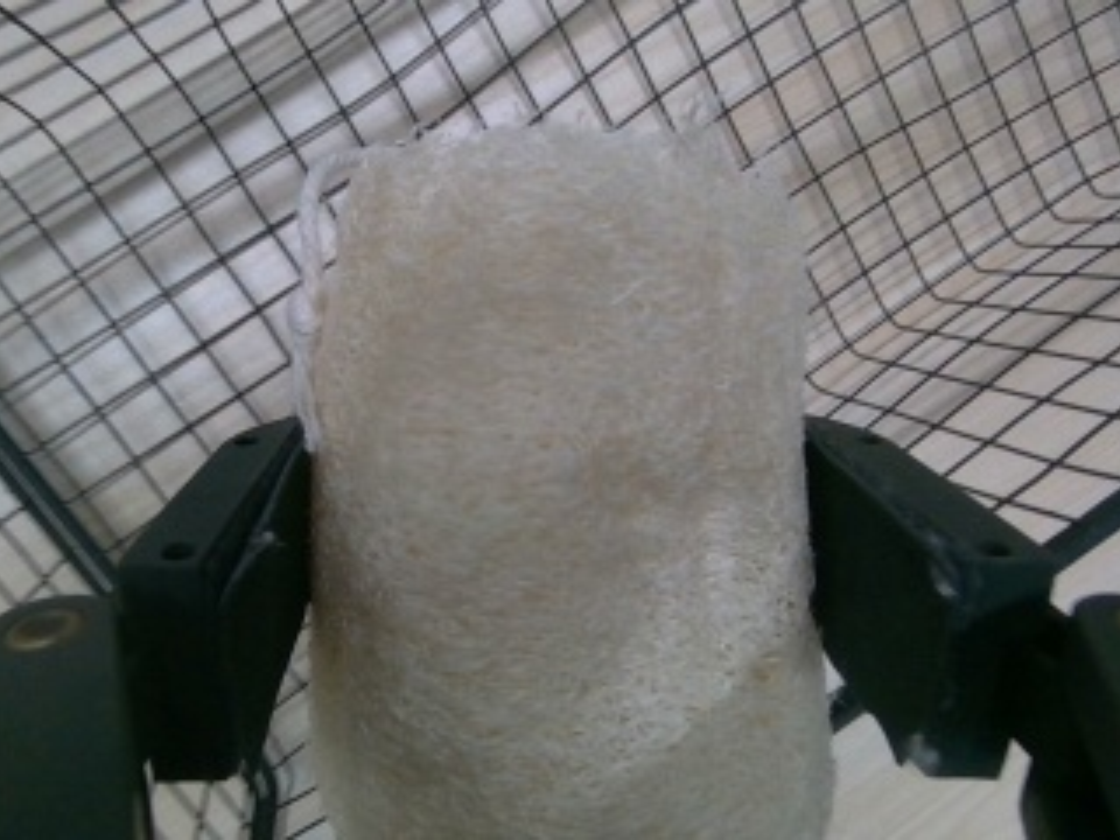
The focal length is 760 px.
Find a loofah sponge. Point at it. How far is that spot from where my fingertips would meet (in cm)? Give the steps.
Where the fingertips would meet: pixel (541, 470), depth ≈ 11.4 cm
Loofah sponge: pixel (565, 652), depth ≈ 7.7 cm
Ahead = object depth − fingertip depth = 7.7 − 11.4 = -3.7 cm
Right of the fingertips ≈ -0.1 cm
Down from the fingertips ≈ 1.6 cm
Total distance = √(ahead² + right² + down²) = √((-3.7)² + (-0.1)² + 1.6²) = 4.0 cm
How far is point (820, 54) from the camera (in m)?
0.177
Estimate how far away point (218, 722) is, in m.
0.067
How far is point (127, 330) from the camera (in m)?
0.158
